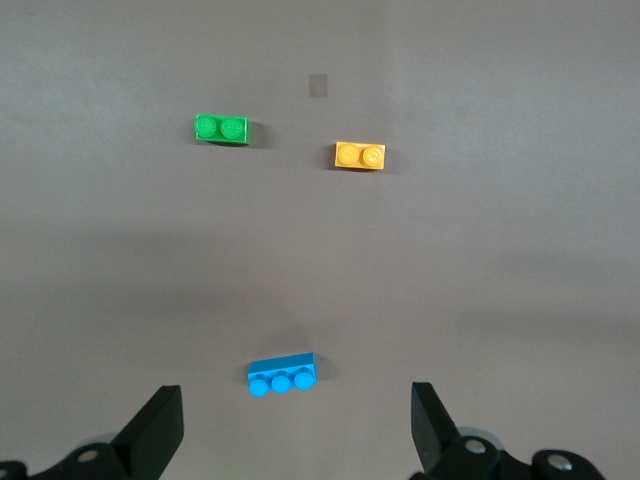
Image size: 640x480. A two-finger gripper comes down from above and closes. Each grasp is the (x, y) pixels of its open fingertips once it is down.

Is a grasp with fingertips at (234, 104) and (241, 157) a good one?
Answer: Yes

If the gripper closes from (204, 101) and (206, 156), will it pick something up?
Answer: Yes

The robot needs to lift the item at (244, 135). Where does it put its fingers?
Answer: [[225, 151], [226, 110]]

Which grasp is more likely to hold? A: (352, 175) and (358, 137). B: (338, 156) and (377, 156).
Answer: A

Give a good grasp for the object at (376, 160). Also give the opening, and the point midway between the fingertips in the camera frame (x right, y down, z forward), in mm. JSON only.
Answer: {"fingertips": [[356, 176], [359, 137]], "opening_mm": 51, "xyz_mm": [46, -116, 515]}

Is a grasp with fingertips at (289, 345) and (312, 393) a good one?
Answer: Yes

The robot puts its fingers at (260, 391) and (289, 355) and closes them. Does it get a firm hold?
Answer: No

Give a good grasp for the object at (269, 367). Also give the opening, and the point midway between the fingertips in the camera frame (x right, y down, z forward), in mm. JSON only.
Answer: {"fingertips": [[281, 348], [286, 395]], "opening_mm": 76, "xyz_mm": [-57, 187, 565]}

